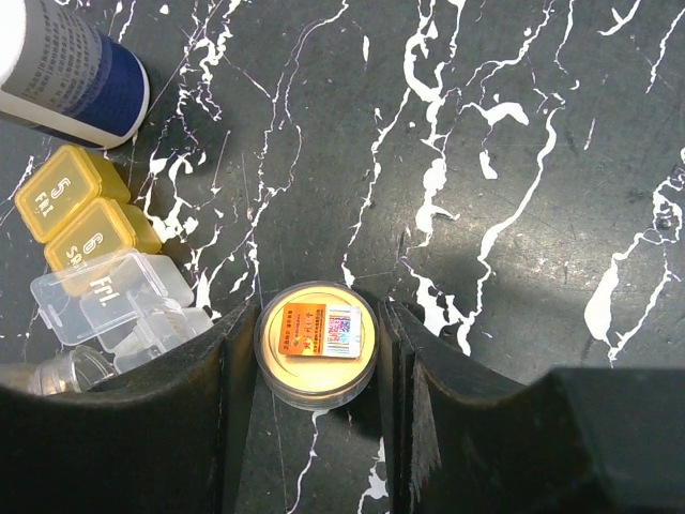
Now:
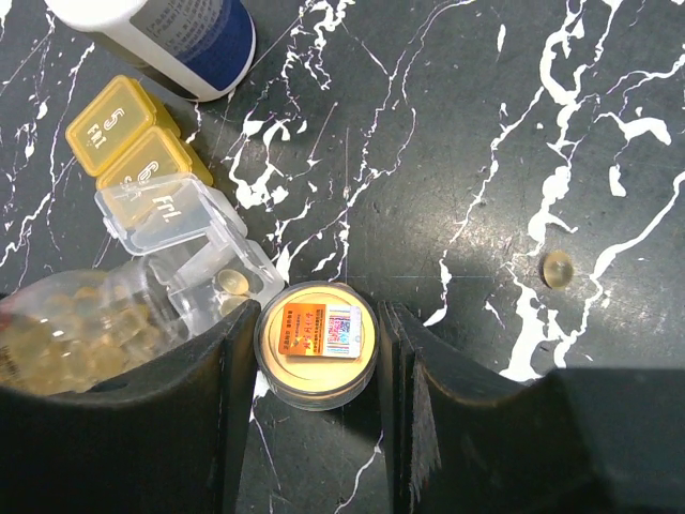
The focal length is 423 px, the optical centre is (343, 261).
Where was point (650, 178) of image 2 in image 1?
[516, 158]
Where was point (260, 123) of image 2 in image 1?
[164, 161]
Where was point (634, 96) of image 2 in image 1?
[490, 85]
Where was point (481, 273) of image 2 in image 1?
[380, 270]
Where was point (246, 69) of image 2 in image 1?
[144, 112]
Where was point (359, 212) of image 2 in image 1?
[263, 230]
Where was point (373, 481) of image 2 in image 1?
[313, 484]
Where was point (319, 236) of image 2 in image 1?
[231, 258]
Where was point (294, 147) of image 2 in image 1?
[198, 178]
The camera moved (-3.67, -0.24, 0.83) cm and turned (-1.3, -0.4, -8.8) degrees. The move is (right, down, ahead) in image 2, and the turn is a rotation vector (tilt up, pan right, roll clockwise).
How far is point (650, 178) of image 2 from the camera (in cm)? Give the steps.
In image 1: (516, 158)
Lens distortion: small
With the camera's turn undone = (516, 158) rotated by (1.3, 0.4, 8.8) degrees = (535, 176)
Shift in x = 535 - 650 = -115 px
Pixels from centre = 535 - 343 = 192 px
Depth = (focal length * move right - pixels from centre * move ahead) / shift = (423 * (-3.67) - 192 * 0.83) / (-115) = (-1552.41 - 159.36) / (-115) = -1711.77 / (-115) = 14.9 cm
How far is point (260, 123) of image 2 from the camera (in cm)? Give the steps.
In image 1: (164, 161)
Lens distortion: small
With the camera's turn undone = (164, 161) rotated by (1.3, 0.4, 8.8) degrees = (185, 125)
Shift in x = 185 - 260 = -75 px
Pixels from centre = 185 - 343 = -158 px
Depth = (focal length * move right - pixels from centre * move ahead) / shift = (423 * (-3.67) - (-158) * 0.83) / (-75) = (-1552.41 - (-131.14)) / (-75) = -1421.27 / (-75) = 19.0 cm
